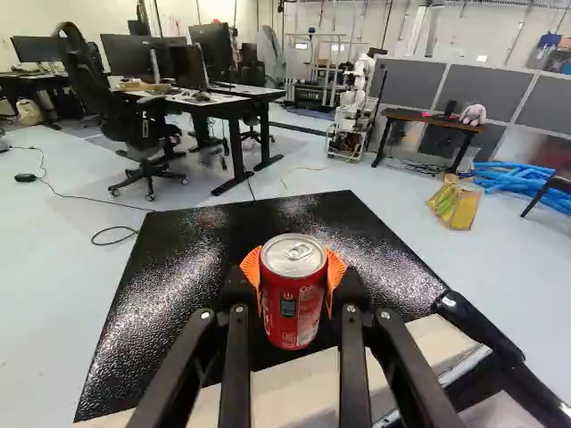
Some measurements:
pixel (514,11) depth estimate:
439.2 centimeters.
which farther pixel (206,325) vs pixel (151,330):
Pixel (151,330).
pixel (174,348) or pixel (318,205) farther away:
Pixel (318,205).
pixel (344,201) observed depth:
51.3 centimeters.
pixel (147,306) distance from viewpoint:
27.8 centimeters.
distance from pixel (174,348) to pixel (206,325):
1.8 centimeters.
